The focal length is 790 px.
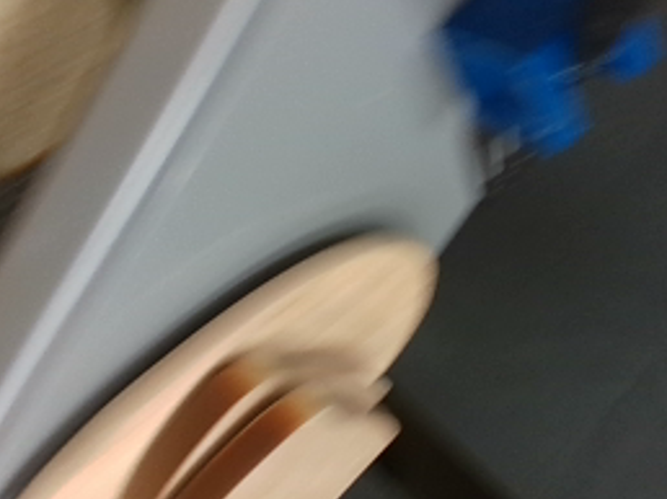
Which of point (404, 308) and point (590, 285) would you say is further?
point (590, 285)

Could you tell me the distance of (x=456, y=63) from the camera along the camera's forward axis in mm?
262

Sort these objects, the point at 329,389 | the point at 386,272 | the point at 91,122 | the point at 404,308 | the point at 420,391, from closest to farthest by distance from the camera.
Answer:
1. the point at 91,122
2. the point at 329,389
3. the point at 386,272
4. the point at 404,308
5. the point at 420,391

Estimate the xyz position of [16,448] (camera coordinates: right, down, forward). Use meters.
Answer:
(-0.094, 0.059, 0.241)

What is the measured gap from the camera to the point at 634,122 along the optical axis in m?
0.475

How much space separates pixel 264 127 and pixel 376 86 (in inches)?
1.78

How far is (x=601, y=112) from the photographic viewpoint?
0.487 meters

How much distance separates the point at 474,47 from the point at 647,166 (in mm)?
268

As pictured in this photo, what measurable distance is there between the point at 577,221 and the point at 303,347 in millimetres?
260

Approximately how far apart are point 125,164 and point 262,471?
0.347ft

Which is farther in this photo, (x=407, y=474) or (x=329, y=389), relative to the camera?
(x=407, y=474)

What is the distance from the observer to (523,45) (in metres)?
0.232

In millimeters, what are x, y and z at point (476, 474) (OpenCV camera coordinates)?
(61, 95, 338)

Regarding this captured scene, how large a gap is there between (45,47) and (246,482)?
0.164 m

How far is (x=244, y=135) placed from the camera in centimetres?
22.3

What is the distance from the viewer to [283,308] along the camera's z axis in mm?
260

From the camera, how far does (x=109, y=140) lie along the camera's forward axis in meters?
0.210

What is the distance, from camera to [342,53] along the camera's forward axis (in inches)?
9.12

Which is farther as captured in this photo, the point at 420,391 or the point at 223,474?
the point at 420,391

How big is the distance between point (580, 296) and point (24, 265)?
1.136 feet

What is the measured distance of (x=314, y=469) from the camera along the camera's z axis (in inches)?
11.07

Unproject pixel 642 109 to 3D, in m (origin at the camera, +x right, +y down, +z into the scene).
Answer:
(0.186, -0.084, 0.474)

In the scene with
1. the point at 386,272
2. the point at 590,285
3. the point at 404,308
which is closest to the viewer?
the point at 386,272
